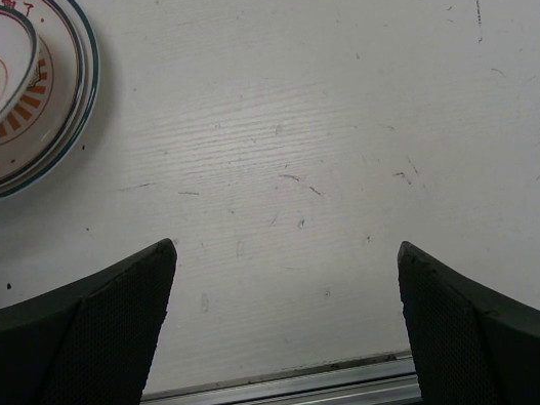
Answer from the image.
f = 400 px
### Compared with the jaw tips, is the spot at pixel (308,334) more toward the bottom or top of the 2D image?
bottom

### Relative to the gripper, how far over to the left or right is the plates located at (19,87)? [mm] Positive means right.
-190

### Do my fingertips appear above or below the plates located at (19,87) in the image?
below

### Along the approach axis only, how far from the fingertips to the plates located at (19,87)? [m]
0.155

